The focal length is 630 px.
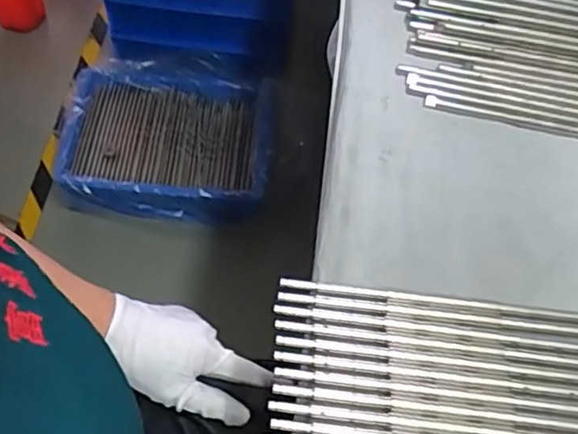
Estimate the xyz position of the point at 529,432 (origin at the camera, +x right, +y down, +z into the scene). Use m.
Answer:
(0.140, 0.125, 0.373)

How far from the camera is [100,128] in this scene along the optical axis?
1.304 metres

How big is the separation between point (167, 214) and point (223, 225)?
116mm

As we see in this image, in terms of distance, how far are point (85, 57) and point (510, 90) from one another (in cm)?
129.2

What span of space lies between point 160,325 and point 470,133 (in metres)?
0.286

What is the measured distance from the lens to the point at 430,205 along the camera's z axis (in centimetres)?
46.1

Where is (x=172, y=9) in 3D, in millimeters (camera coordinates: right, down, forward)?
(-251, -446, 1349)

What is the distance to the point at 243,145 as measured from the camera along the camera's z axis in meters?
1.315

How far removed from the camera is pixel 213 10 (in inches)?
53.14

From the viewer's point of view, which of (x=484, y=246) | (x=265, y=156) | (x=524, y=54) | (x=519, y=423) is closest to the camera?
(x=519, y=423)

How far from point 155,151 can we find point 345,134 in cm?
88.5

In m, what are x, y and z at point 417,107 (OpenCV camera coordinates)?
(0.104, -0.089, 0.517)

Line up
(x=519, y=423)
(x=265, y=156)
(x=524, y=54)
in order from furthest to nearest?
(x=265, y=156)
(x=524, y=54)
(x=519, y=423)

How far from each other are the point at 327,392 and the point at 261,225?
858 millimetres

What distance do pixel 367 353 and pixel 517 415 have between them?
9.3 centimetres

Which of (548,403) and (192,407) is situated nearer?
(548,403)

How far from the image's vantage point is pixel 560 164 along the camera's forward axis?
19.41 inches

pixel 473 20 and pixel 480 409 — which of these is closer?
pixel 480 409

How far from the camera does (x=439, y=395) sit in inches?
14.89

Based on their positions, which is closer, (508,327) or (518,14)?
(508,327)

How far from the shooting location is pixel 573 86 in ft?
1.748

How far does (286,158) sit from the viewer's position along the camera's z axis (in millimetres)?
1389

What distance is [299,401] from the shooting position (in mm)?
367
